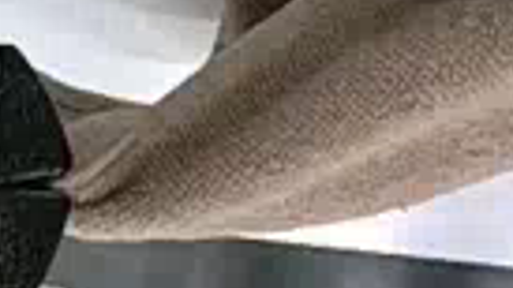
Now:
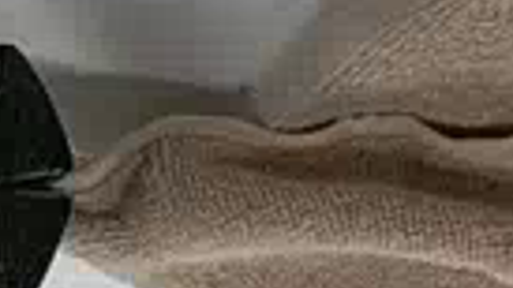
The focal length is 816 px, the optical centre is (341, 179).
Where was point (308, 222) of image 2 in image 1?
moved
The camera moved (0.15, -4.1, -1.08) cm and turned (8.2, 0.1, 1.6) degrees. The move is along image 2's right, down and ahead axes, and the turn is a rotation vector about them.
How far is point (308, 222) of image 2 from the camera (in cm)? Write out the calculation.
Same point in image 1: it moved, so can't triangulate
Depth by eye ≈ 21.1 cm
